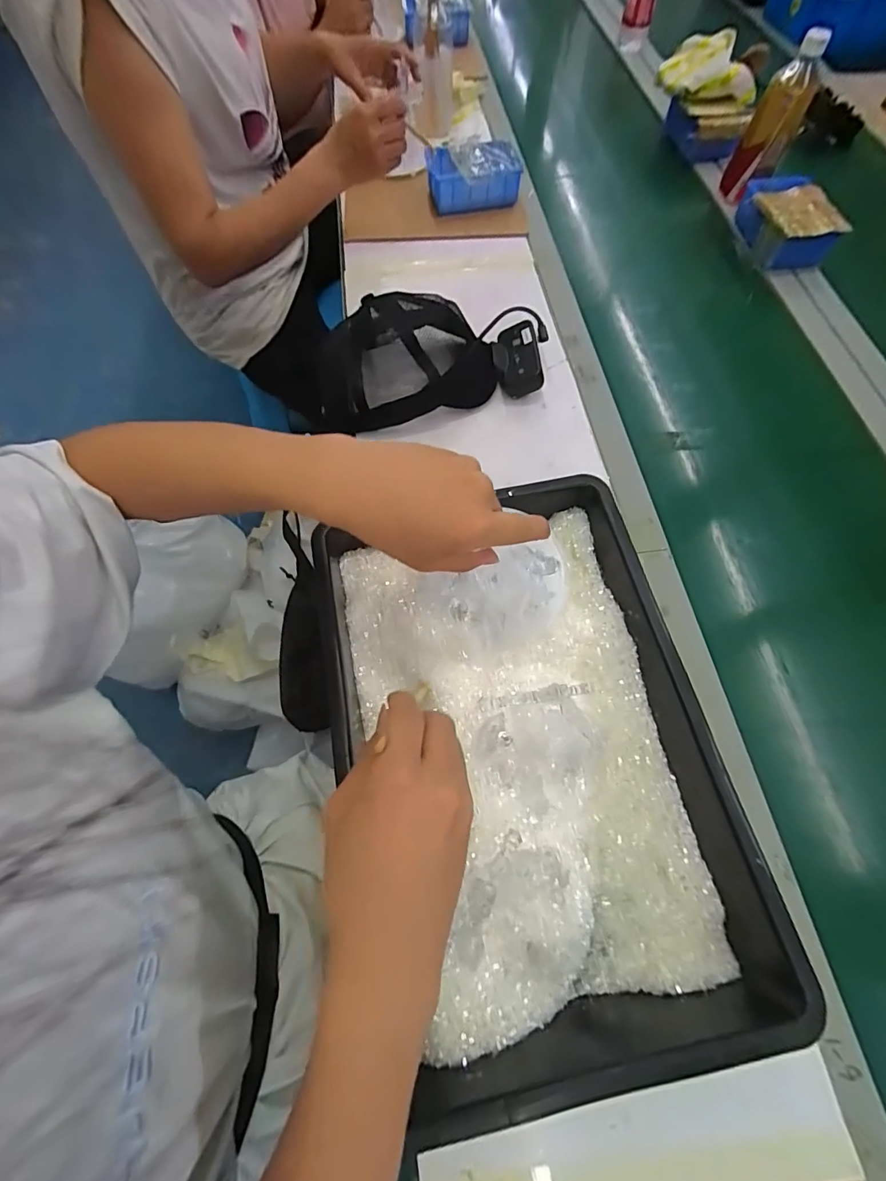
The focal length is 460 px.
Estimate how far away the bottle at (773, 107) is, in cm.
68.3
